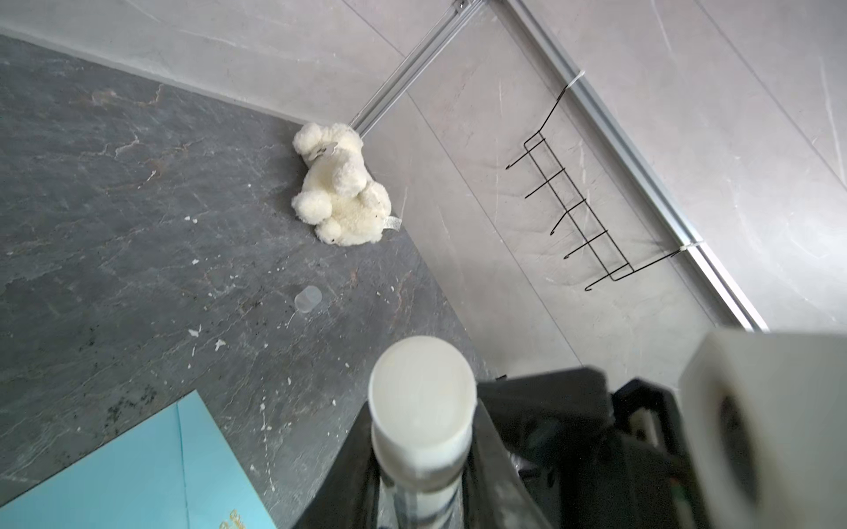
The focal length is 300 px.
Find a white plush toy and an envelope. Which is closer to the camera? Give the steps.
White plush toy: at (342, 203), depth ≈ 48.0 cm
Envelope: at (166, 478), depth ≈ 22.1 cm
Compare the depths: 22.1 < 48.0
Answer: envelope
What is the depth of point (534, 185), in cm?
67.2
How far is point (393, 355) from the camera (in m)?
0.066
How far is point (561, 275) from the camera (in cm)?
67.5
